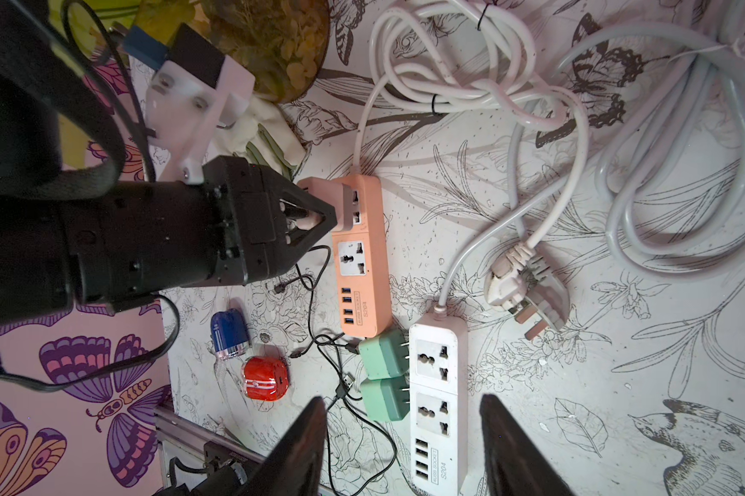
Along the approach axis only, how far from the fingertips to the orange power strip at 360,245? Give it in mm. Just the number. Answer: 206
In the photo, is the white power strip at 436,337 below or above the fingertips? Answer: above
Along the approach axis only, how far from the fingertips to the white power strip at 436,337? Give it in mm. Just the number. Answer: 140
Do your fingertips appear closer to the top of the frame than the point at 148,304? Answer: no
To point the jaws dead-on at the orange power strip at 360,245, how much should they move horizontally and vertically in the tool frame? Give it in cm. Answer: 4.6 to the left; 4.1 down
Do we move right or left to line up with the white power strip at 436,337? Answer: right
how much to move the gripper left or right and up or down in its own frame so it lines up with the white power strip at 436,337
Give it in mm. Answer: 30 to the right; 96 down
